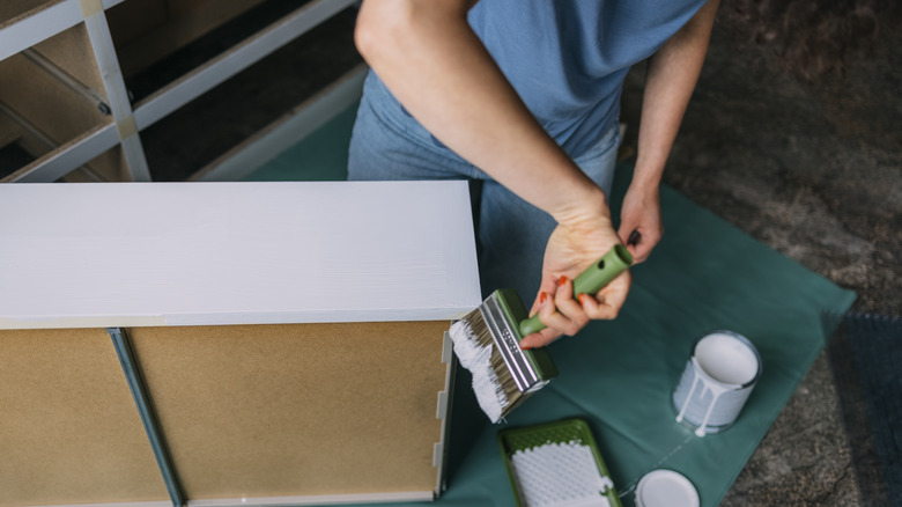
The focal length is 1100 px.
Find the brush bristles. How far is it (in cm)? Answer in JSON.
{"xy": [485, 366], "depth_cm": 116.9}
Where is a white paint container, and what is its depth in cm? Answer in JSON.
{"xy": [716, 381], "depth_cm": 155.8}
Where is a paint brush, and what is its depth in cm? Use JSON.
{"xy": [504, 339], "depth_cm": 113.5}
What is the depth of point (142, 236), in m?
1.213
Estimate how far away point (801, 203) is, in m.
2.106
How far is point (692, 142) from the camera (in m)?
2.212
